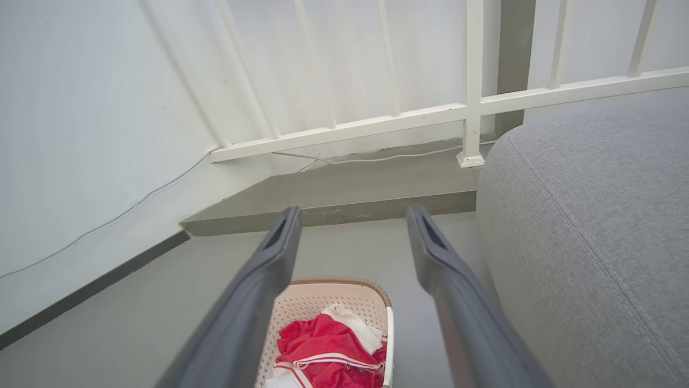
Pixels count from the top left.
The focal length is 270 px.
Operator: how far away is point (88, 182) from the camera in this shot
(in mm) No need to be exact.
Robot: 742 millimeters
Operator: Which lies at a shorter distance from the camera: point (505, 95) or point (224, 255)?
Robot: point (505, 95)
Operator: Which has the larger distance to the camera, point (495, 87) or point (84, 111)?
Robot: point (495, 87)
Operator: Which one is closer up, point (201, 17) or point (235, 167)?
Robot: point (201, 17)
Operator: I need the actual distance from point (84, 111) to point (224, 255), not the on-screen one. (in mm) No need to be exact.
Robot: 553 millimeters
